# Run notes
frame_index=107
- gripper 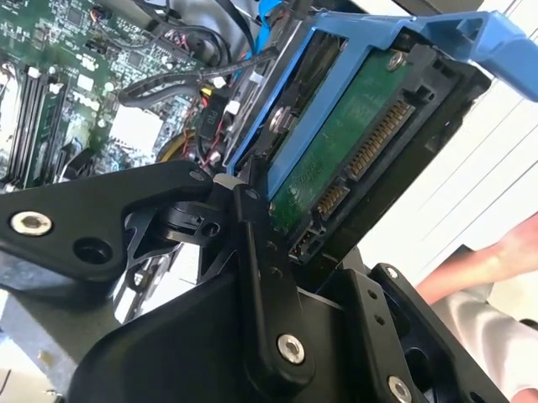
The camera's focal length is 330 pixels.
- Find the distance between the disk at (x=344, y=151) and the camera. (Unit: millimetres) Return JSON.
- {"value_mm": 106}
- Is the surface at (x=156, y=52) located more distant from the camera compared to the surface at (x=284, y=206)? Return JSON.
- {"value": true}
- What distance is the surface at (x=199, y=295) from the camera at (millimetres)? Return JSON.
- {"value_mm": 76}
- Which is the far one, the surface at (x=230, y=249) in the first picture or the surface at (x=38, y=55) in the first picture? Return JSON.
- {"value": "surface at (x=38, y=55) in the first picture"}
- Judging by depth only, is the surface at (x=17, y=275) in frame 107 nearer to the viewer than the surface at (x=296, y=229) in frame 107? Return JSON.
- {"value": true}
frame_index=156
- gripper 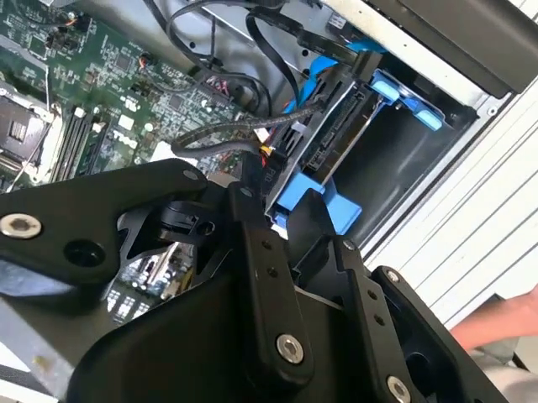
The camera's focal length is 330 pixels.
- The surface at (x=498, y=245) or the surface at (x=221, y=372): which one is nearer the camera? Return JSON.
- {"value": "surface at (x=221, y=372)"}
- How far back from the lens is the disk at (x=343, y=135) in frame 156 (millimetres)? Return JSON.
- {"value_mm": 206}
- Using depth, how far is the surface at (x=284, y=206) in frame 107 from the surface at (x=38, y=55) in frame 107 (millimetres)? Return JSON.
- {"value_mm": 328}
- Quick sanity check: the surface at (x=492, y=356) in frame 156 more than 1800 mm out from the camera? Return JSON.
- {"value": false}
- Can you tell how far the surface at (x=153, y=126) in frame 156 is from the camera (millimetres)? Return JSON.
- {"value_mm": 342}
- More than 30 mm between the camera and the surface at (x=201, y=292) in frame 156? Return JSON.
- {"value": true}
